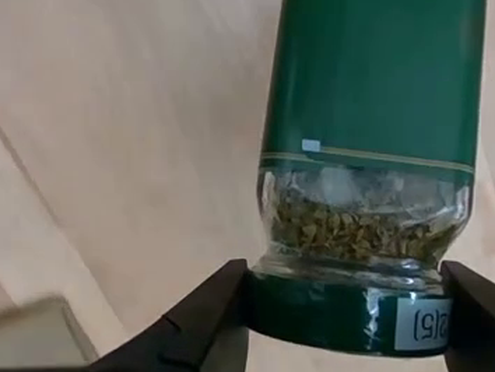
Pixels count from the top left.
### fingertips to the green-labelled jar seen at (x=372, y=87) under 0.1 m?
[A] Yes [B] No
A

